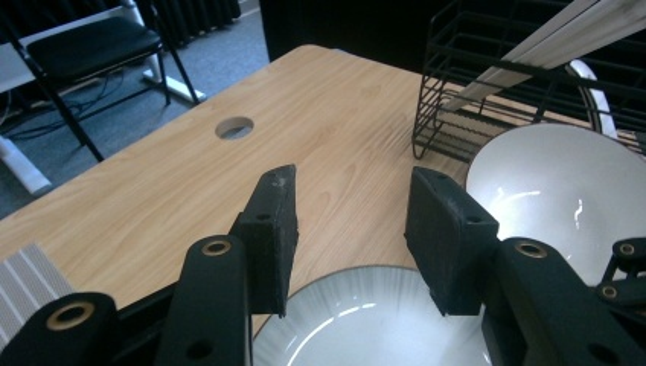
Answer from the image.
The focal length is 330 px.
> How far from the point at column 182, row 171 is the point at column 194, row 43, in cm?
Around 206.8 centimeters, point to point.
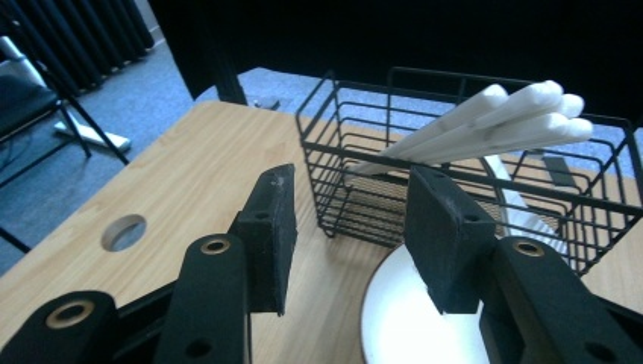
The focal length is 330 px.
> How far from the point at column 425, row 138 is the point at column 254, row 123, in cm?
Around 34.1 centimeters, point to point.
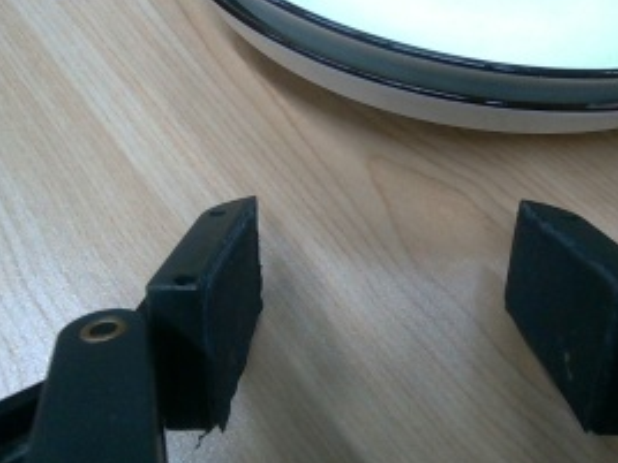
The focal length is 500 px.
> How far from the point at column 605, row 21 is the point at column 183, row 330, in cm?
Around 13.6 centimeters, point to point.
